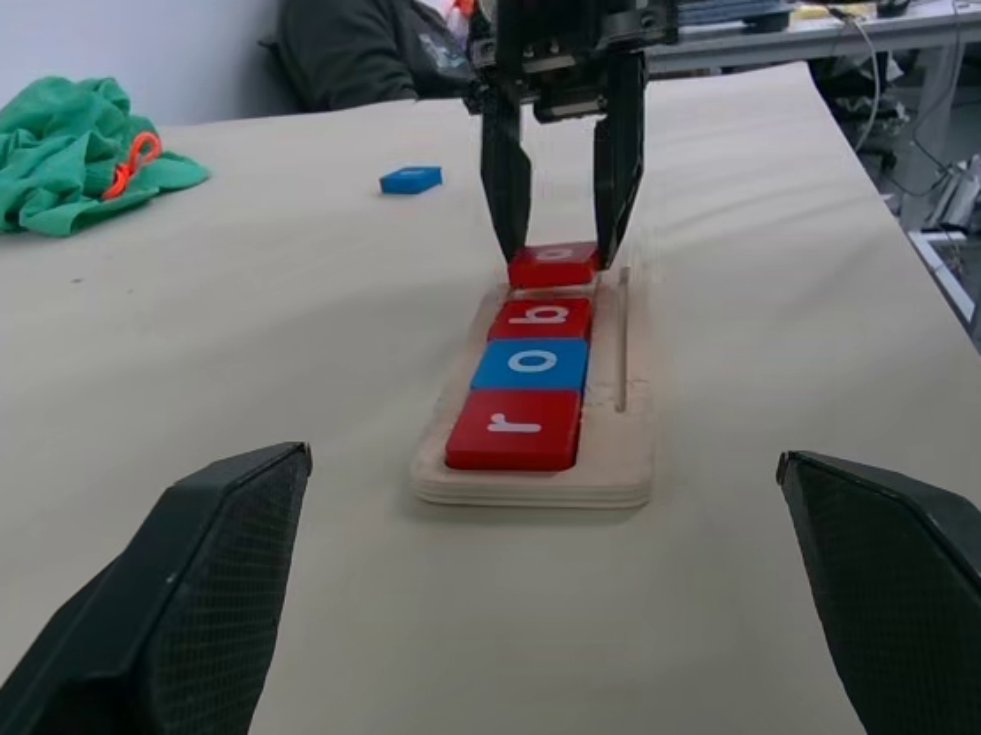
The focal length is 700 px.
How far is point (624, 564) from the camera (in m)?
0.151
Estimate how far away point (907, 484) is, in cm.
7.7
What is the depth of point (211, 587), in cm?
6.7
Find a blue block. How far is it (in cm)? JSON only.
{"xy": [410, 177], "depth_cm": 41.1}
